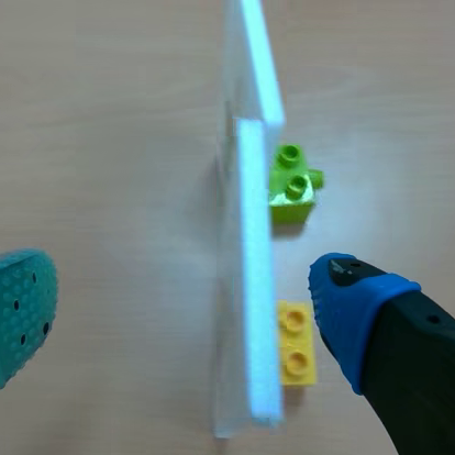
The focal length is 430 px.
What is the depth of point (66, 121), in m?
0.235
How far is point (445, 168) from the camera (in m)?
0.237
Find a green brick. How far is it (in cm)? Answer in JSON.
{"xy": [292, 188], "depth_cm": 20.2}
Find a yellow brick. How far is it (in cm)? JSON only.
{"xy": [296, 345], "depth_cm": 18.7}
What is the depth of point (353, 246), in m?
0.217
